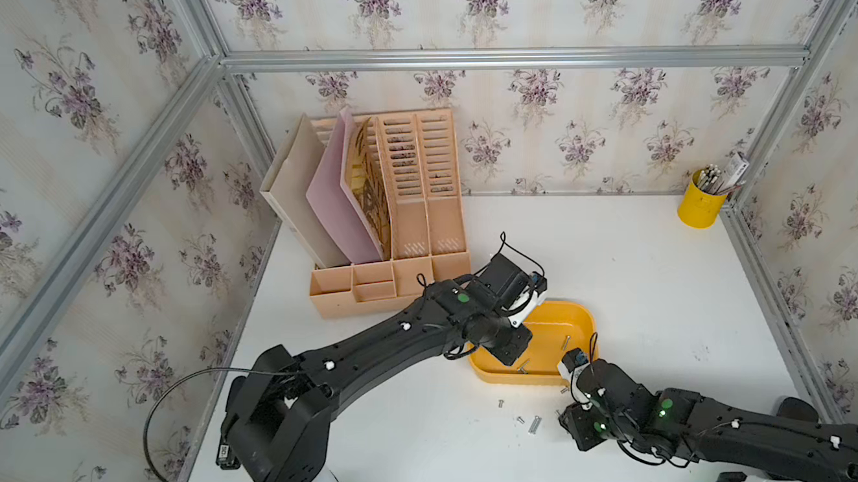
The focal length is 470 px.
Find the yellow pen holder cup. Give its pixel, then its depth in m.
(699, 207), 1.115 m
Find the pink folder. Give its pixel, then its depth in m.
(356, 243), 0.974 m
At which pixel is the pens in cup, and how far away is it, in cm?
(723, 182), 109.3 cm
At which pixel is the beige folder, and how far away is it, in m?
(288, 183), 0.848 m
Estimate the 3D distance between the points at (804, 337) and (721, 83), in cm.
58.5
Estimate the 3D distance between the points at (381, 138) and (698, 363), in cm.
80.8
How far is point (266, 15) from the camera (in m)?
0.919
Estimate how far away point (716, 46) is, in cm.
97.8
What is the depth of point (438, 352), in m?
0.572
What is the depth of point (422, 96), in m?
1.068
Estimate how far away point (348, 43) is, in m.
0.967
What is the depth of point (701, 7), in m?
0.924
